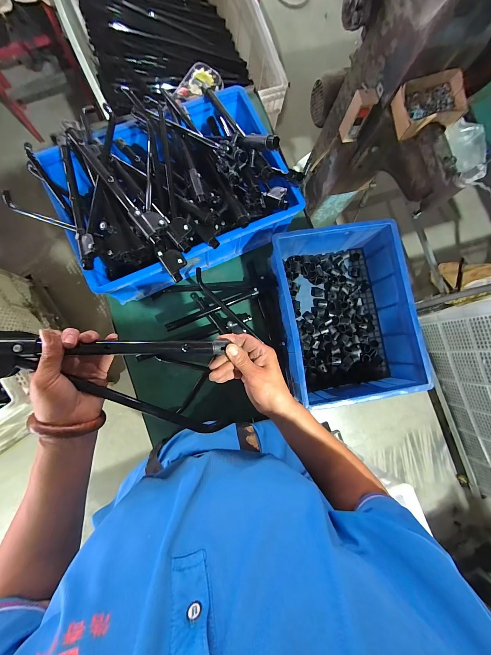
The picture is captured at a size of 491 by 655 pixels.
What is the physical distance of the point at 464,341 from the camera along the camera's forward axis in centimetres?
122.5

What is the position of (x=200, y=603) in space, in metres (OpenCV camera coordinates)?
(-0.033, 0.201, 0.182)

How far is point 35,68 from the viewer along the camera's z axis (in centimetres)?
156.7

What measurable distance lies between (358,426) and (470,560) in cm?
84.2

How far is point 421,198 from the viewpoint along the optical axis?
0.660 metres

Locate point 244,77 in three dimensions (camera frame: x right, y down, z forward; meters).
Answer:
(-0.003, -1.184, 1.183)

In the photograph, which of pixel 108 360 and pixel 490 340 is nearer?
pixel 108 360

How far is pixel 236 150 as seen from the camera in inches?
18.83

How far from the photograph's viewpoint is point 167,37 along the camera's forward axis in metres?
1.276

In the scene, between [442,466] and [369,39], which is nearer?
[369,39]

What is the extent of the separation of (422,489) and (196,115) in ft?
6.581

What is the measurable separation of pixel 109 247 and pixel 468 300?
1.708 meters

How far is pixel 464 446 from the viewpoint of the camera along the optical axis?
4.428 feet

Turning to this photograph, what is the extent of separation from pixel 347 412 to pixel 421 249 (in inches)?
42.62

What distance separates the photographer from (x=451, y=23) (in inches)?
19.21

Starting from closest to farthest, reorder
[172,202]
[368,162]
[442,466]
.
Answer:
[172,202], [368,162], [442,466]

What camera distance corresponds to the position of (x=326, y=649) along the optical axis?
6.15 inches

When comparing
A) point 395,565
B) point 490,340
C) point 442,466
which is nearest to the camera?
point 395,565

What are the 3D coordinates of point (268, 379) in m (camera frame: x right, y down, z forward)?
(0.032, 0.072, 0.342)

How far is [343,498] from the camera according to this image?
355 millimetres

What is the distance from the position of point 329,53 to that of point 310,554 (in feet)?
8.870

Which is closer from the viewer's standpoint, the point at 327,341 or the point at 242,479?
the point at 242,479

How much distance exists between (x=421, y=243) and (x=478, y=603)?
5.729 feet
